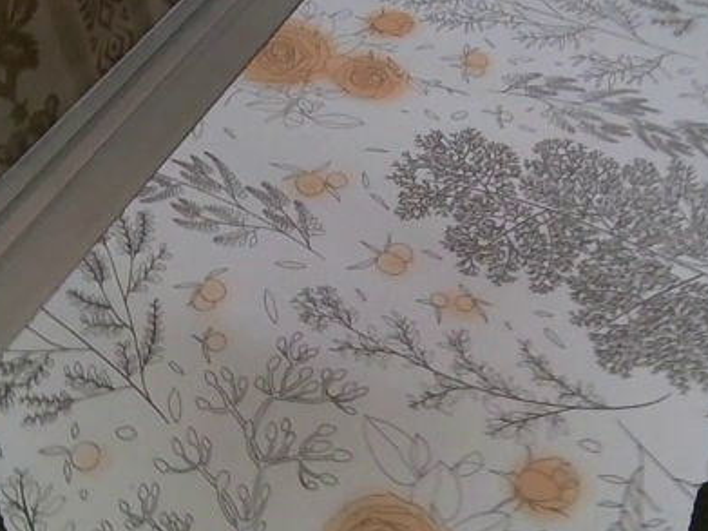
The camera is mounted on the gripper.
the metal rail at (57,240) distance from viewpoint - 26.4 cm
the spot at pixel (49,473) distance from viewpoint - 21.6 cm
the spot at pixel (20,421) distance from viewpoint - 22.5 cm
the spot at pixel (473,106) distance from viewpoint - 31.3 cm
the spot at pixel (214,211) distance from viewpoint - 27.4 cm
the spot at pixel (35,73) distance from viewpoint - 32.7 cm
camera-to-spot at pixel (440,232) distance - 27.4 cm
